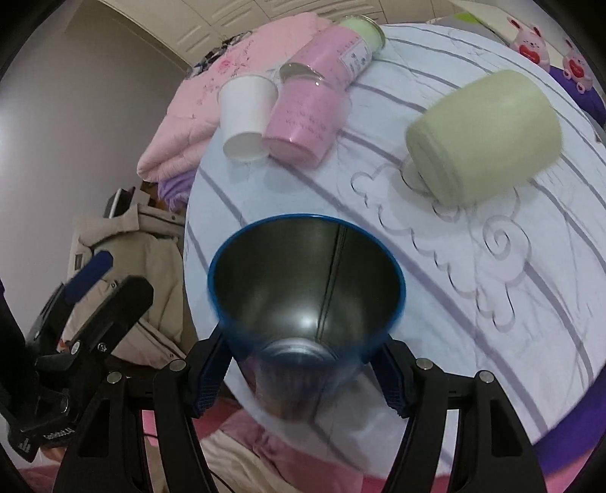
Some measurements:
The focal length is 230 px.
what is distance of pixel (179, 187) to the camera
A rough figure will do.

98 centimetres

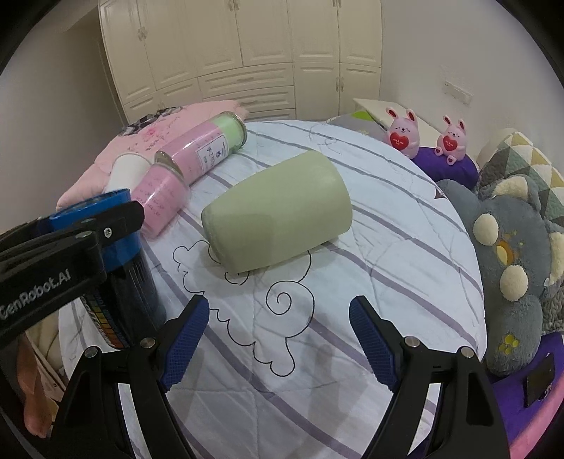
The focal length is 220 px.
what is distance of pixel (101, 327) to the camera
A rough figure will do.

10 centimetres

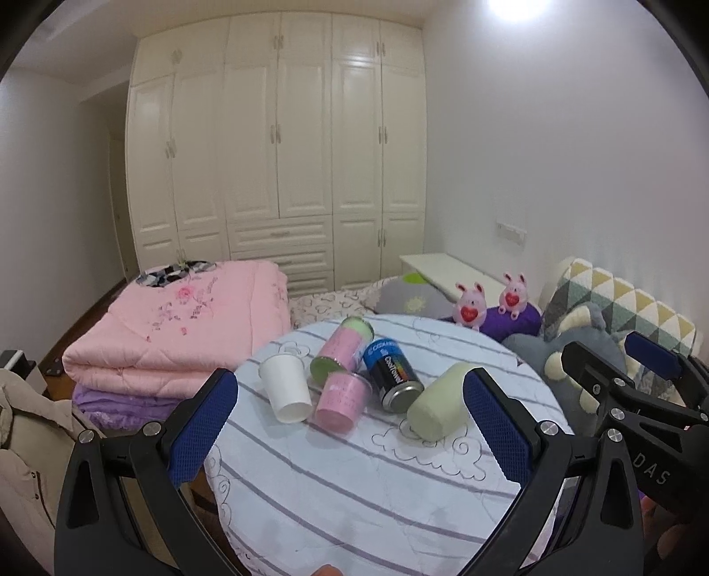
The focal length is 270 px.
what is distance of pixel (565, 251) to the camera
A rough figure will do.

96 centimetres

